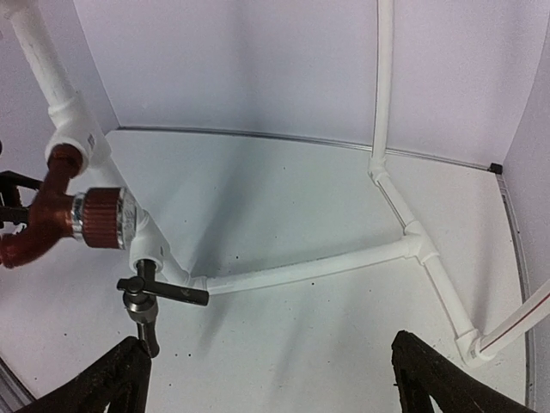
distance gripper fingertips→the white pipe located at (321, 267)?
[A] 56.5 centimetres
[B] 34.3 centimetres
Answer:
[B] 34.3 centimetres
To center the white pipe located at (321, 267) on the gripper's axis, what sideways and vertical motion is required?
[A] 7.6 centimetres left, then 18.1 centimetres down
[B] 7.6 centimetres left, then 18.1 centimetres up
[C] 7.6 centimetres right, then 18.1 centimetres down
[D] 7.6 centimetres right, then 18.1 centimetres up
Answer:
[C] 7.6 centimetres right, then 18.1 centimetres down
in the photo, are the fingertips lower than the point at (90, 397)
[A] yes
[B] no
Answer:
[B] no
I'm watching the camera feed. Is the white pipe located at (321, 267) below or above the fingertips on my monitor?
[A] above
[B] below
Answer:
[A] above
